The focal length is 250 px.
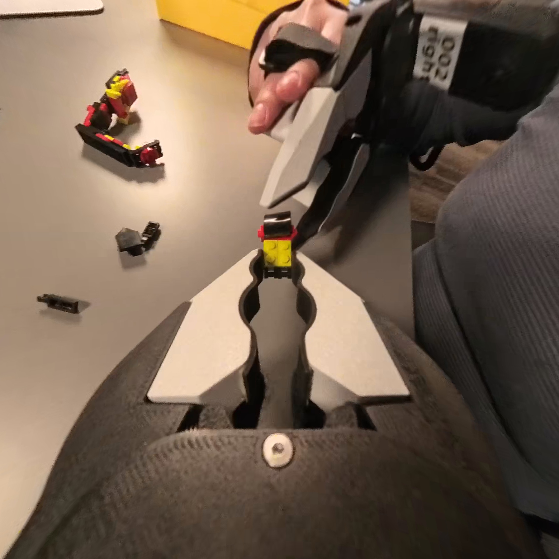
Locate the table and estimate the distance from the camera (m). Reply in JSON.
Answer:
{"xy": [46, 206], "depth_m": 0.192}

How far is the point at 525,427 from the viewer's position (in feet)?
0.621

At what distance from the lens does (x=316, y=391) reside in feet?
0.237

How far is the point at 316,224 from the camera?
0.551 feet

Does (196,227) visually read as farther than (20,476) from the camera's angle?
Yes

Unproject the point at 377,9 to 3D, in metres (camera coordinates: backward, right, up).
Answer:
(-0.124, 0.049, 0.134)

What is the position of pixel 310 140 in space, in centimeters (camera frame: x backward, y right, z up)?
(-12.5, 1.6, 6.9)

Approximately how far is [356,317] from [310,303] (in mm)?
18

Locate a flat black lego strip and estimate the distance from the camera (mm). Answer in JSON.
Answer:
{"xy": [59, 303], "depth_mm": 157}

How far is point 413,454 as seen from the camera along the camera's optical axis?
1.97 inches

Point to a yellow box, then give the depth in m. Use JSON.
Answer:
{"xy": [228, 9], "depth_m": 0.371}

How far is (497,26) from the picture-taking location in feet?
0.435

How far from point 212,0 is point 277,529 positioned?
21.93 inches

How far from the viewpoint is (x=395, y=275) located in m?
0.253

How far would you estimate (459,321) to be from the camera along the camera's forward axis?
0.235 meters

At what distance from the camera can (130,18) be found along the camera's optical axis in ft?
1.202

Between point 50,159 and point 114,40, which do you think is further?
point 114,40

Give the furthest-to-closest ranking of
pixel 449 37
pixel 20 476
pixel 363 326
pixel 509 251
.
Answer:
pixel 509 251 → pixel 449 37 → pixel 20 476 → pixel 363 326

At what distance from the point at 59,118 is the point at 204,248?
194mm
